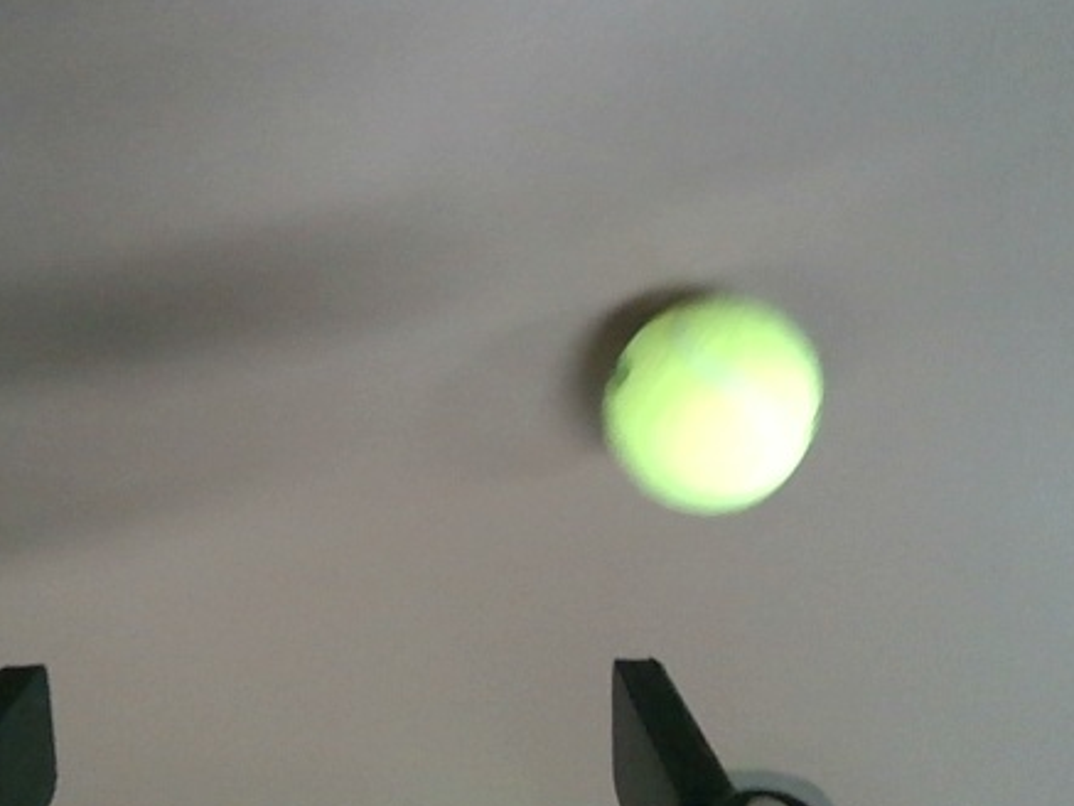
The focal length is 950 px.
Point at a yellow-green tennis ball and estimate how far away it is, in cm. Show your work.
Position in the image: (716, 389)
Edge pixels: (670, 505), (757, 302)
Size in pixels = √((757 - 670)² + (505 - 302)²) = 221 px
Physical size ≈ 7.3 cm
Distance = focal length · physical size / size in pixels = 950 · 7.3 / 221 = 31.4 cm
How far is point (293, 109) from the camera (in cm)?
28.2
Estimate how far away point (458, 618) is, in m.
0.39
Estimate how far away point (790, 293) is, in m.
0.34
